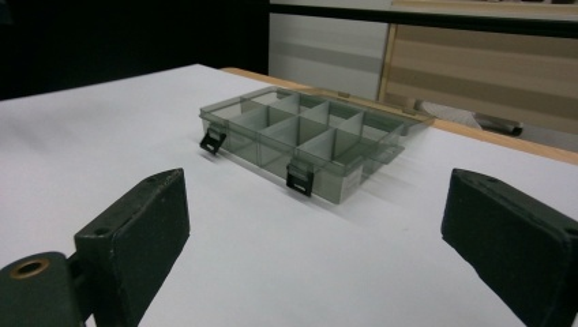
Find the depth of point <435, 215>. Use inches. ~9.7 inches
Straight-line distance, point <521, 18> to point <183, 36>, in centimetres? ~114.1 centimetres
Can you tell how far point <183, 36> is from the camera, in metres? ~1.140 metres
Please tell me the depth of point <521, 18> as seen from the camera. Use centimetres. ~89.2 centimetres
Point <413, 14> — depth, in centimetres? ~104.8 centimetres
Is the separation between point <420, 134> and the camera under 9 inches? nope
